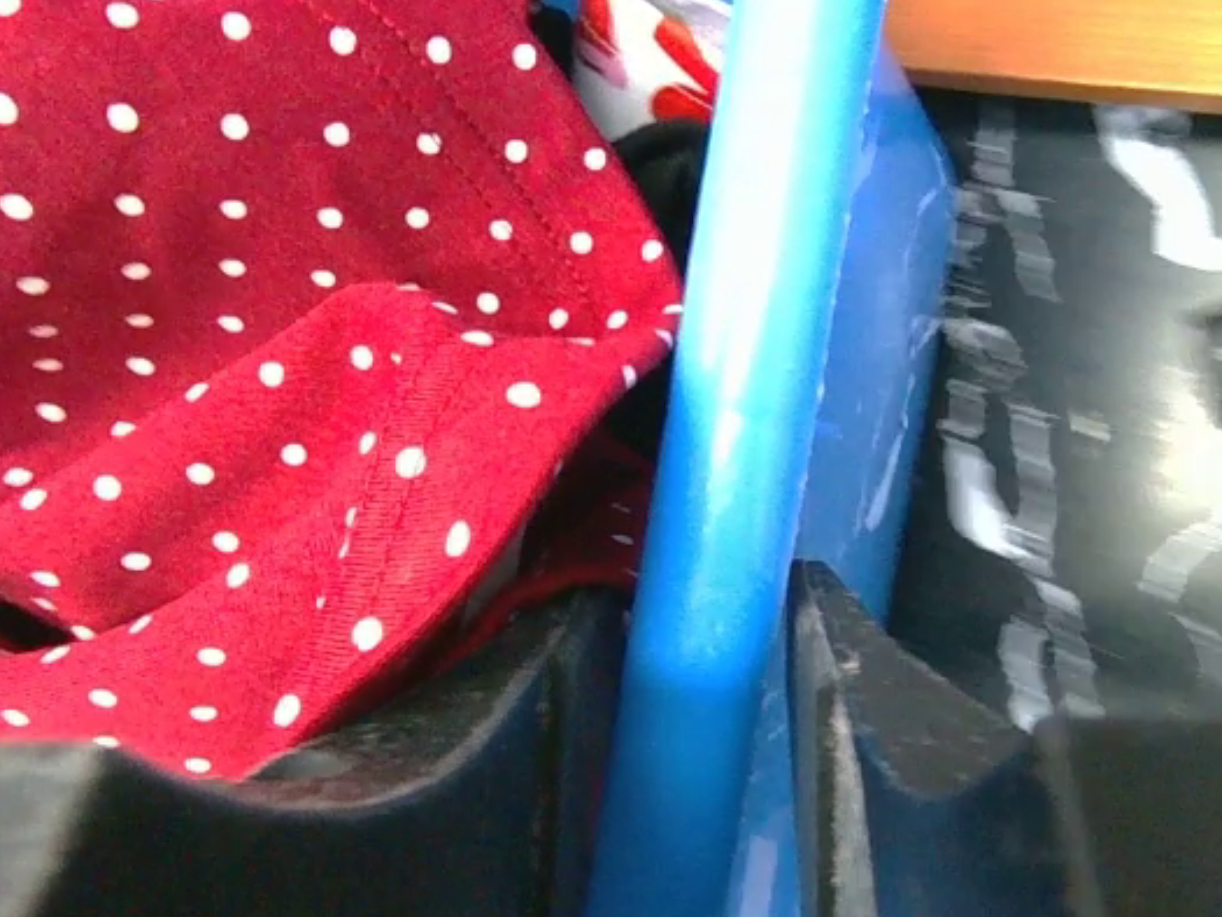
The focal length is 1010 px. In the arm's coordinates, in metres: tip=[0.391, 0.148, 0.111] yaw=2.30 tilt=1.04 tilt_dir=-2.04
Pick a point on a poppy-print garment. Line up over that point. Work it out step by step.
Poppy-print garment: at (224, 292)
Where the gripper would land: (698, 583)
Gap right in the image ~ -0.052 m
Gap up in the image ~ 0.042 m
Image right, in the arm's axes = (cos(yaw), sin(yaw)) = (cos(2.30), sin(2.30)) = (-0.666, 0.746)
Image up, in the arm's axes = (-sin(yaw), cos(yaw)) = (-0.746, -0.666)
Move = gap right * image right + gap up * image up = -0.052 * (-0.666, 0.746) + 0.042 * (-0.746, -0.666) = (0.003, -0.067) m
New position = tip + move = (0.391, 0.148) + (0.003, -0.067) = (0.394, 0.081) m
Length of the move = sqrt(0.003**2 + (-0.067)**2) = 0.067 m
Lined up to begin with (within 0.02 m)? 0.067 >= 0.02, so no
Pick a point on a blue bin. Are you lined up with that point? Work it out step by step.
Blue bin: at (827, 203)
Where the gripper would land: (698, 583)
Gap right in the image ~ 0.035 m
Gap up in the image ~ 0.044 m
Image right, in the arm's axes = (cos(yaw), sin(yaw)) = (cos(2.30), sin(2.30)) = (-0.666, 0.746)
Image up, in the arm's axes = (-sin(yaw), cos(yaw)) = (-0.746, -0.666)
Move = gap right * image right + gap up * image up = 0.035 * (-0.666, 0.746) + 0.044 * (-0.746, -0.666) = (-0.056, -0.003) m
New position = tip + move = (0.391, 0.148) + (-0.056, -0.003) = (0.335, 0.145) m
Length of the move = sqrt((-0.056)**2 + (-0.003)**2) = 0.056 m
Lined up (within 0.02 m)? 0.056 >= 0.02, so no
